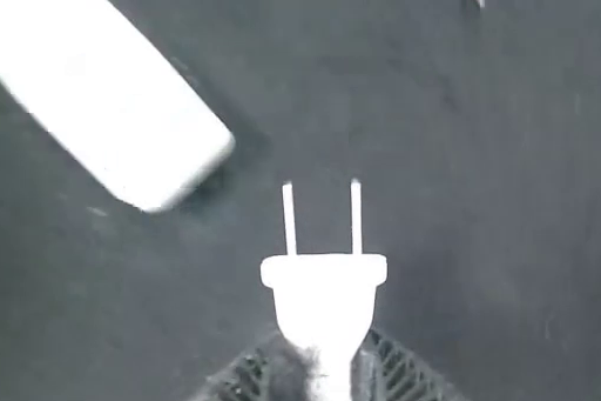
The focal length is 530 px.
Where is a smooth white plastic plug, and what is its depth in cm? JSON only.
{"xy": [324, 293], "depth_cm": 10.8}
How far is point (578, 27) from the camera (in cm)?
15.4
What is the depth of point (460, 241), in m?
0.16
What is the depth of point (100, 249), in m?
0.15
